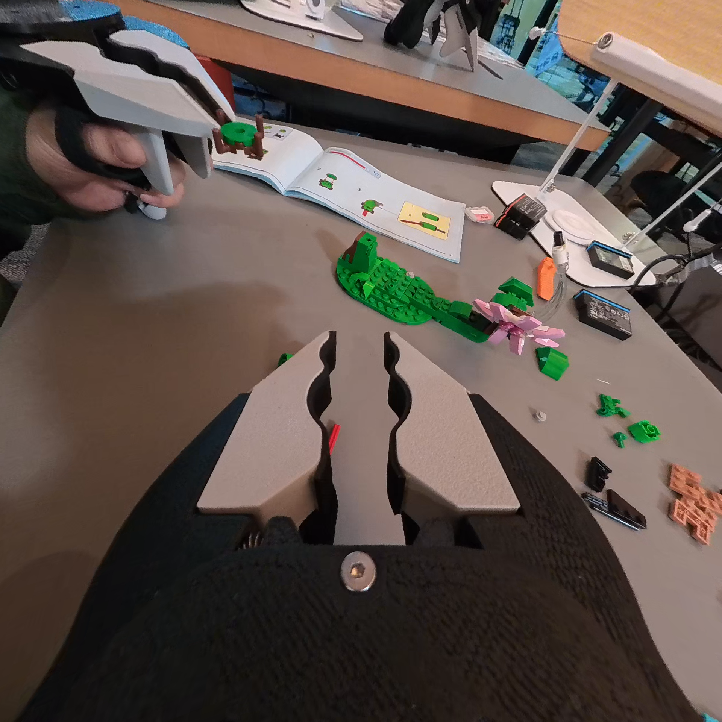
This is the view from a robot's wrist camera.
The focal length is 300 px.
For this image, determine the depth of the spot at column 668, row 0. Use a full sentence. The range from the camera to the spot at column 668, row 0 is 11.4 inches.
Work out which of the spot at column 460, row 333 and the spot at column 426, row 222 is closer to the camera. Use a full sentence. The spot at column 460, row 333 and the spot at column 426, row 222 differ in depth, and the closer of them is the spot at column 460, row 333.
How much depth separates the spot at column 248, row 423 from the spot at column 337, row 12? Use a full sentence. The spot at column 337, row 12 is more remote from the camera than the spot at column 248, row 423 by 17.1 inches.
Determine whether the spot at column 525, row 264 is located at a distance greater than 10 inches from the camera. yes
